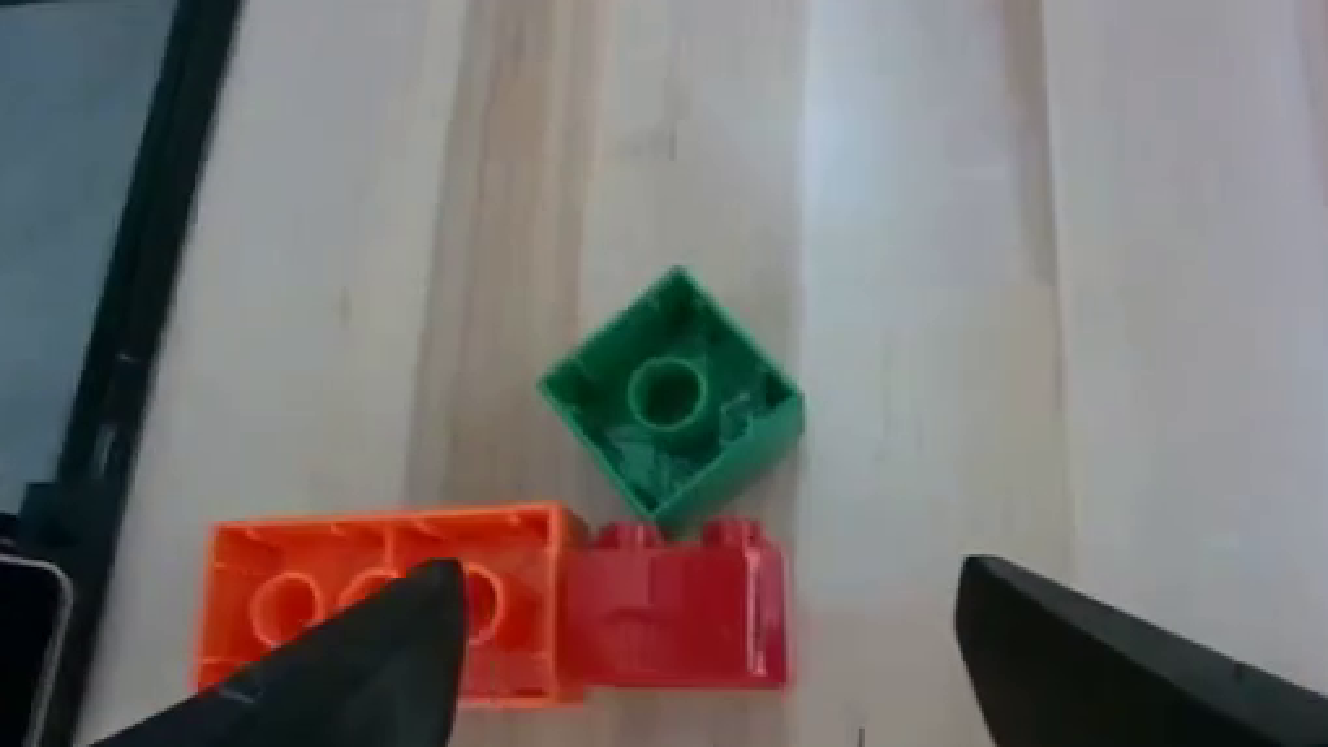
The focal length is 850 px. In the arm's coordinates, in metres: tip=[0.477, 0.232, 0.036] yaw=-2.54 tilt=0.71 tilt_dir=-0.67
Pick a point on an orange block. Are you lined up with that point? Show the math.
Orange block: at (358, 547)
Spot straight below the gripper: (753, 620)
Offset right in the image ≈ -0.068 m
Offset up in the image ≈ 0.014 m
Image right, in the arm's axes = (cos(yaw), sin(yaw)) = (cos(-2.54), sin(-2.54)) = (-0.824, -0.566)
Image up, in the arm's axes = (-sin(yaw), cos(yaw)) = (0.566, -0.824)
Move = offset right · image right + offset up · image up = -0.068 · (-0.824, -0.566) + 0.014 · (0.566, -0.824) = (0.064, 0.027) m
Goal = tip + move = (0.477, 0.232) + (0.064, 0.027) = (0.541, 0.259) m
Distance to move = √(0.064² + 0.027²) = 0.069 m
Lined up (within 0.02 m)? 0.069 ≥ 0.02, so no
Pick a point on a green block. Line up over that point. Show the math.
Green block: at (670, 396)
Spot straight below the gripper: (753, 620)
Offset right in the image ≈ -0.014 m
Offset up in the image ≈ 0.038 m
Image right, in the arm's axes = (cos(yaw), sin(yaw)) = (cos(-2.54), sin(-2.54)) = (-0.824, -0.566)
Image up, in the arm's axes = (-sin(yaw), cos(yaw)) = (0.566, -0.824)
Move = offset right · image right + offset up · image up = -0.014 · (-0.824, -0.566) + 0.038 · (0.566, -0.824) = (0.033, -0.023) m
Goal = tip + move = (0.477, 0.232) + (0.033, -0.023) = (0.510, 0.209) m
Distance to move = √(0.033² + (-0.023)²) = 0.040 m
Lined up already (within 0.02 m)? 0.040 ≥ 0.02, so no
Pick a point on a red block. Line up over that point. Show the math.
Red block: at (680, 615)
Spot straight below the gripper: (753, 620)
Offset right in the image ≈ -0.012 m
Offset up in the image ≈ 0.001 m
Image right, in the arm's axes = (cos(yaw), sin(yaw)) = (cos(-2.54), sin(-2.54)) = (-0.824, -0.566)
Image up, in the arm's axes = (-sin(yaw), cos(yaw)) = (0.566, -0.824)
Move = offset right · image right + offset up · image up = -0.012 · (-0.824, -0.566) + 0.001 · (0.566, -0.824) = (0.010, 0.006) m
Goal = tip + move = (0.477, 0.232) + (0.010, 0.006) = (0.487, 0.238) m
Distance to move = √(0.010² + 0.006²) = 0.012 m
Lined up already (within 0.02 m)? 0.012 < 0.02, so yes
